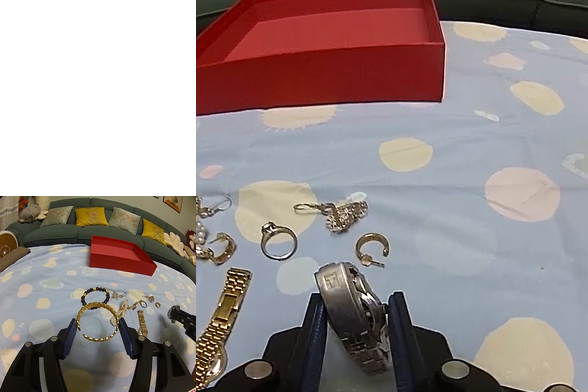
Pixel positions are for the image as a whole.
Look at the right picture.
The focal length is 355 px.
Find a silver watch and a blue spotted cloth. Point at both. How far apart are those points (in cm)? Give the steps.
Silver watch: pixel (358, 320), depth ≈ 11.2 cm
Blue spotted cloth: pixel (555, 252), depth ≈ 16.6 cm
Offset in the image plane ≈ 10.7 cm
Depth offset = 16.6 - 11.2 = 5.4 cm
Total distance = sqrt(offset in the image plane^2 + depth offset^2) = sqrt(10.7^2 + 5.4^2) = 12.0 cm
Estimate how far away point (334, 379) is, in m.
0.141
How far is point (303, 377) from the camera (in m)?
0.078
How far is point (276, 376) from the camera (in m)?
0.074
